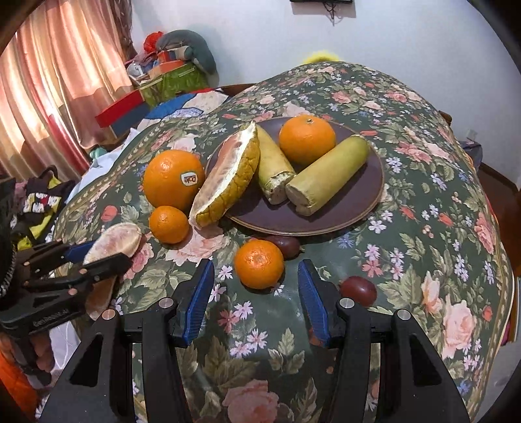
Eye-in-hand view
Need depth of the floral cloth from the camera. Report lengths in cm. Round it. 10 cm
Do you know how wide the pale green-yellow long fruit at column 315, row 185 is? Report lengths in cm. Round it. 3 cm
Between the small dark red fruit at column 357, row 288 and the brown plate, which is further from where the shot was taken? The brown plate
